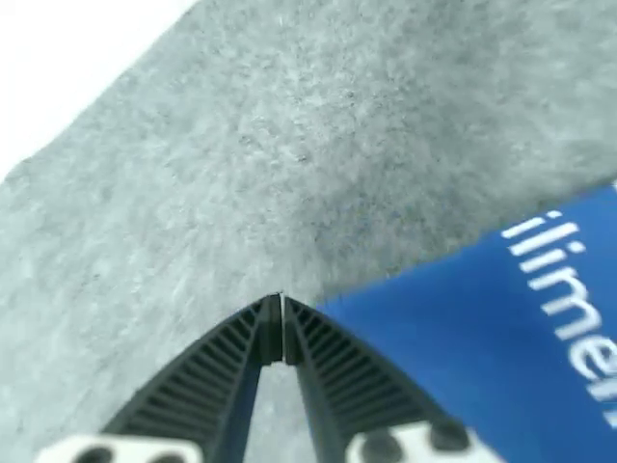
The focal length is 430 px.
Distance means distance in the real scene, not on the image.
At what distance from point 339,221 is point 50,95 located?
0.618ft

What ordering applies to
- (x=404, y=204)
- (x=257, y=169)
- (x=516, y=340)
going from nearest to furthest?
(x=516, y=340)
(x=404, y=204)
(x=257, y=169)

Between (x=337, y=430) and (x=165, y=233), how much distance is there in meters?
0.147

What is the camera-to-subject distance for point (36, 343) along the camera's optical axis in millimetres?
222

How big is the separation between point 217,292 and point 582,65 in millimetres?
164

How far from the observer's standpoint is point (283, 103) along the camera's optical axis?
192mm

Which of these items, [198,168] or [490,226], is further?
[198,168]

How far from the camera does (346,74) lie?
18.3cm

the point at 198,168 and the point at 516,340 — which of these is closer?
the point at 516,340

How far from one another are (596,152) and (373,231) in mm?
80

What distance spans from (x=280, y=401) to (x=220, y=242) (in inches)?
2.81

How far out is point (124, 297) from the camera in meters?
0.207

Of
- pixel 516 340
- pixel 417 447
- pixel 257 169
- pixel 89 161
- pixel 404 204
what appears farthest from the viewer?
pixel 89 161

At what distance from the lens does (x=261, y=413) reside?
17.5 cm

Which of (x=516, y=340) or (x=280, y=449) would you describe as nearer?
(x=516, y=340)

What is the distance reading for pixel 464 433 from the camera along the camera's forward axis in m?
0.076

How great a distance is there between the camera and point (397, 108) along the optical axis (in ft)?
0.569

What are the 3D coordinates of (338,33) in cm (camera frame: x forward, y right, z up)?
(18.7, 1.3, 8.5)

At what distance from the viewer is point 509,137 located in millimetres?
158

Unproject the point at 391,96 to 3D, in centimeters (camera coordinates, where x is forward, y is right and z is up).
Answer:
(17.5, 3.4, 5.4)

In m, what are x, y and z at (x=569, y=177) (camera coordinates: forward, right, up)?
(0.149, 0.089, 0.019)

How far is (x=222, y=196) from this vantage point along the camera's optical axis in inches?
7.73

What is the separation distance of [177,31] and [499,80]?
6.09 inches
